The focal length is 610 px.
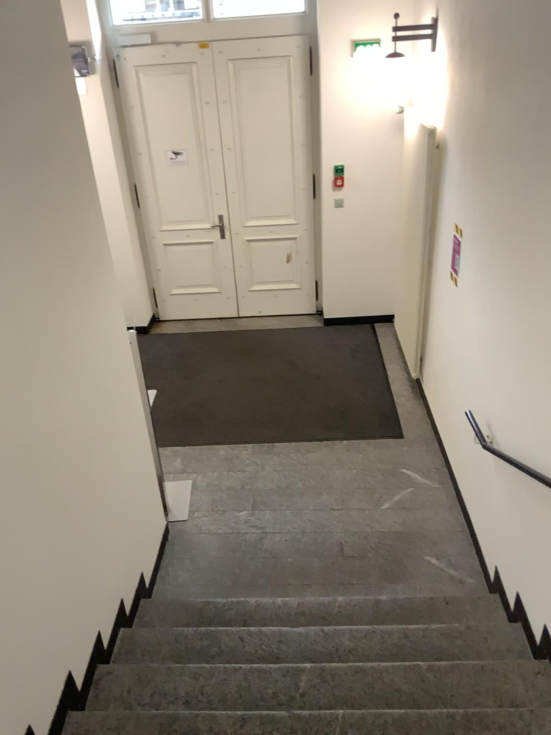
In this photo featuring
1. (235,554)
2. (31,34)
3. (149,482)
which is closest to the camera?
(31,34)

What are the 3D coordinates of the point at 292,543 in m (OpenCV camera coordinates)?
(0.12, 1.15, 3.82)

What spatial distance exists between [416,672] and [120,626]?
1.39 m

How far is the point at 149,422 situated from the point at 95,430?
1042 millimetres

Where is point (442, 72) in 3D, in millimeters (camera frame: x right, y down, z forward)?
(1152, -1976, 4188)

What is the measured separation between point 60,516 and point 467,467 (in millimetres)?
2404

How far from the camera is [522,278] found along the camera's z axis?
2.74 metres

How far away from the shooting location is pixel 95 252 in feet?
8.79

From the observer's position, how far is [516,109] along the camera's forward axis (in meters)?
2.74

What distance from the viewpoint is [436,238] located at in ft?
15.3

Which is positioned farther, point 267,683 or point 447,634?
point 447,634

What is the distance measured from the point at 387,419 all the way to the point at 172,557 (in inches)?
80.8

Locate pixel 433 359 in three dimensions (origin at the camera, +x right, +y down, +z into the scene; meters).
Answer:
(1.26, 0.00, 4.83)

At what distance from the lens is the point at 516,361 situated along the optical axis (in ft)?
9.38

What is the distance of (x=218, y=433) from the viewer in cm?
488

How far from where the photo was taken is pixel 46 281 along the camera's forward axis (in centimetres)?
215

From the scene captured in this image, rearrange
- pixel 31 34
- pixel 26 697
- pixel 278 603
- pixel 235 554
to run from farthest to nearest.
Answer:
pixel 235 554
pixel 278 603
pixel 31 34
pixel 26 697

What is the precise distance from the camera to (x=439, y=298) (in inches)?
181

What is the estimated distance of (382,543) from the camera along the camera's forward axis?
148 inches

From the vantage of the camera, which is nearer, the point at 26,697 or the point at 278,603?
the point at 26,697

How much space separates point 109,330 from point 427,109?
119 inches

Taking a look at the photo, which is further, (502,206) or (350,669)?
(502,206)

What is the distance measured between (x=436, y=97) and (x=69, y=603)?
3973 millimetres
